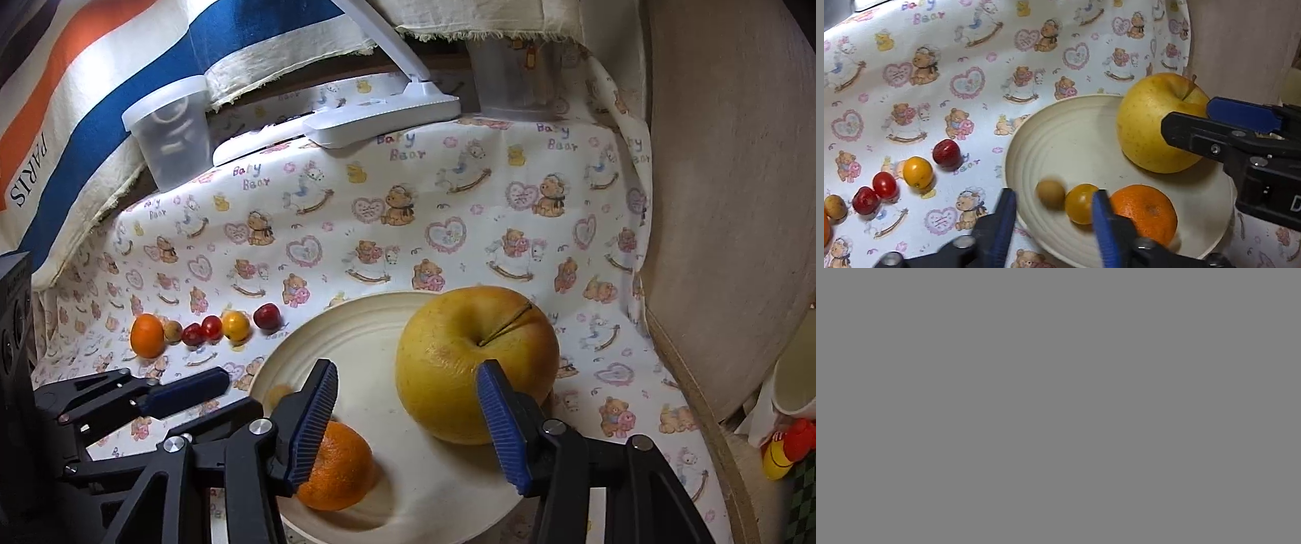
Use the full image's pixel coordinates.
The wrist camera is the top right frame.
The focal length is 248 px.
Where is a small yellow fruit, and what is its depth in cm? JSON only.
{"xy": [1080, 203], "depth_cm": 15.8}
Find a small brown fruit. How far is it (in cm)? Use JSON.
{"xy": [1051, 194], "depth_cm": 17.3}
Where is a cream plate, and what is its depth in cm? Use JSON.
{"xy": [1025, 141], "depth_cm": 22.2}
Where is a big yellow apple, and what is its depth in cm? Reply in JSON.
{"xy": [1154, 125], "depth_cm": 17.2}
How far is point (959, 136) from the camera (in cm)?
24.3
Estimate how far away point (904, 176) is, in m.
0.184
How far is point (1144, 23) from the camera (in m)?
0.299
